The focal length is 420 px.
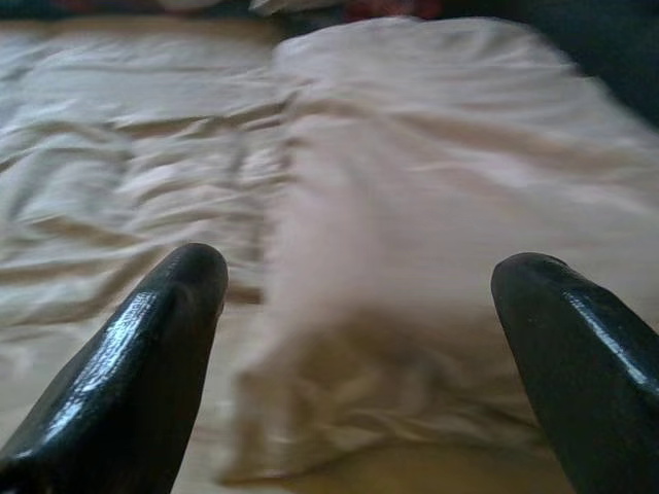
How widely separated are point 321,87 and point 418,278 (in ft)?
0.975

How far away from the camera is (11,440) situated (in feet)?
0.169

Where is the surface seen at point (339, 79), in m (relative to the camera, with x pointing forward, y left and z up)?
(0.462, -0.013, 0.189)

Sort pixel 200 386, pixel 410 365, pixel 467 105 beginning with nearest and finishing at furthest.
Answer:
pixel 200 386 → pixel 410 365 → pixel 467 105

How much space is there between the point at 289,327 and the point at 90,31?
2.840 ft

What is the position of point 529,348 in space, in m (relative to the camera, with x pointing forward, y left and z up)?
(0.086, -0.043, -0.022)

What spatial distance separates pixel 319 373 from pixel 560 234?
0.176 meters

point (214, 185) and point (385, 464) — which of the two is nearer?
point (385, 464)

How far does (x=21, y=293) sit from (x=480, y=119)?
1.374ft

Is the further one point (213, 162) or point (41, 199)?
point (213, 162)

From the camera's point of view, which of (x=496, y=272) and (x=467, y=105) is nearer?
(x=496, y=272)

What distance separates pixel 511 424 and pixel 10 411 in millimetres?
316

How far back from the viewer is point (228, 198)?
46.7cm

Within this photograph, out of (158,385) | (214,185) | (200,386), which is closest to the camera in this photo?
(158,385)

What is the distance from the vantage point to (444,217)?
27.4cm

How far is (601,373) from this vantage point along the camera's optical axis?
0.064 m

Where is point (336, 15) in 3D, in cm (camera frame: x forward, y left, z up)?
(84.4, -1.9, 47.9)

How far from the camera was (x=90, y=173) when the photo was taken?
0.476 meters

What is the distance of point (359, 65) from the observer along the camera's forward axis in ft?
1.627

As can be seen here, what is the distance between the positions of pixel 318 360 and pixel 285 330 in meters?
0.026

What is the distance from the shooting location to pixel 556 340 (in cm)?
7.5

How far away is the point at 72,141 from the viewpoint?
0.517m

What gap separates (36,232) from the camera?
395mm
